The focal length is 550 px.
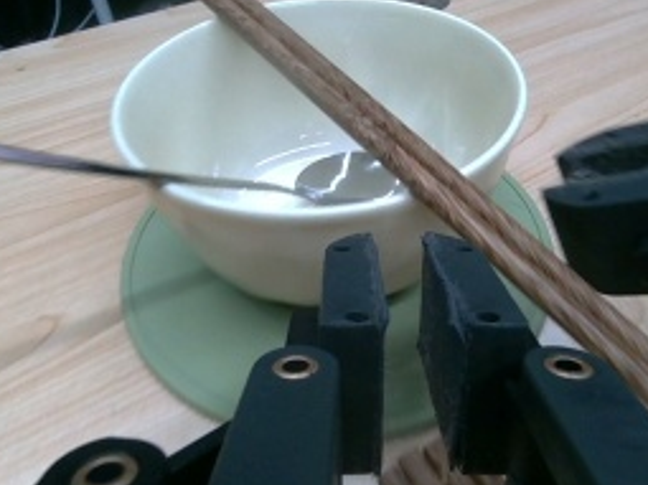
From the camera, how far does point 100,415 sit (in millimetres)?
178

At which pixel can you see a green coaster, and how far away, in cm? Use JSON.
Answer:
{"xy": [186, 328], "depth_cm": 20.4}

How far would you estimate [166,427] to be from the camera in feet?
0.584

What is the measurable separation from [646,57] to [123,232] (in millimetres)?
321

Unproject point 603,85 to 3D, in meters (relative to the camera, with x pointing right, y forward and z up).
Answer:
(0.160, 0.311, 0.090)

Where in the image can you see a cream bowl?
(313, 135)

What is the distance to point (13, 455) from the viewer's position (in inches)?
6.35

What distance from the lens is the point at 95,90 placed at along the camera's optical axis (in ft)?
1.279

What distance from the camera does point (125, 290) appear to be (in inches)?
8.47

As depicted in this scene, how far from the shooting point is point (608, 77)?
0.317m

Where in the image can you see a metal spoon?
(57, 161)

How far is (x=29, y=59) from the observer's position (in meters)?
0.407

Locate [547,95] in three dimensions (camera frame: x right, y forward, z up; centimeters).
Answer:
(12.6, 30.6, 8.3)

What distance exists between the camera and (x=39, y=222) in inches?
10.03

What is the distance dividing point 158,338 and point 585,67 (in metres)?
0.289

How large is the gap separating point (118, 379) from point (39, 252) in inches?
3.15

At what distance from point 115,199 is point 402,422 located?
0.614 feet
